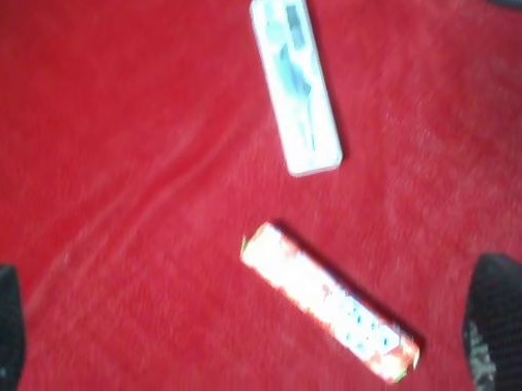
Actual length of the candy stick, please.
A. 22.1 inches
B. 45.5 inches
C. 5.2 inches
D. 10.8 inches
Answer: C
For a two-finger grasp, how wide is the candy stick?
A. 0.6 inches
B. 2.5 inches
C. 1.2 inches
Answer: C
Estimate how far from the lens the candy stick is.
A. 16.3 inches
B. 25.6 inches
Answer: A
